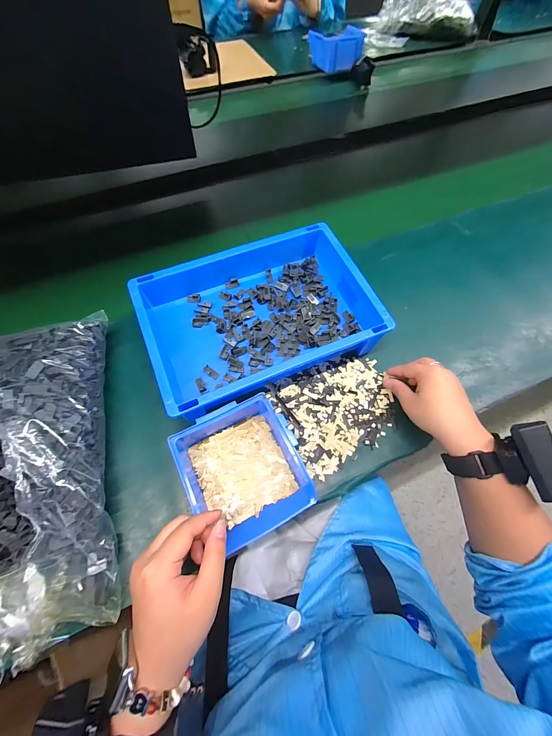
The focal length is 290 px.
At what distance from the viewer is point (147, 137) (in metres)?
0.582

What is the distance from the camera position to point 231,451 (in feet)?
1.209

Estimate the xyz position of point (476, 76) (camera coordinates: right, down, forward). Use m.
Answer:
(0.749, -1.090, 1.082)

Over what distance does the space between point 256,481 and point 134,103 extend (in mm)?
685

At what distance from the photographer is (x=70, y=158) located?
554mm

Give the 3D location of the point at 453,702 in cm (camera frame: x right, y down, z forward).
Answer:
(10.9, 20.5, 18.1)

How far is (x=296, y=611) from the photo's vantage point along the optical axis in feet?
1.175

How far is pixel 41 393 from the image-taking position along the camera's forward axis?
0.331 meters

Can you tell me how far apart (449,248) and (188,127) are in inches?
21.86

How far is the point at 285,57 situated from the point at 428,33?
51.0 cm

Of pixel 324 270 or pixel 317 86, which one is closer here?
pixel 324 270

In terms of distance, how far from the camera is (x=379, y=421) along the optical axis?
1.321 ft

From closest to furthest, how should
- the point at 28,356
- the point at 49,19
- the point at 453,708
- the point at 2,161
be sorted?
the point at 453,708, the point at 28,356, the point at 49,19, the point at 2,161

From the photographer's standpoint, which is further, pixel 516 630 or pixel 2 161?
pixel 2 161

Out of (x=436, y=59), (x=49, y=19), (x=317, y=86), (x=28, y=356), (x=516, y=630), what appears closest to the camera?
(x=516, y=630)

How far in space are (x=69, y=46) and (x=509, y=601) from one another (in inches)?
35.99

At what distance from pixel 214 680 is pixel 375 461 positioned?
0.309 m

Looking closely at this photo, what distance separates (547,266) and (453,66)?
1.045m

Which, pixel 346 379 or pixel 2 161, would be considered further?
pixel 2 161

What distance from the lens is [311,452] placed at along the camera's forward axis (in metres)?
0.379

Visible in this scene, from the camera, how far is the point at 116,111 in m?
0.537

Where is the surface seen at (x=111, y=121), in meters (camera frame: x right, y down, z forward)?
(-0.305, -0.459, 0.545)

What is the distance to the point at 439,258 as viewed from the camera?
0.554m
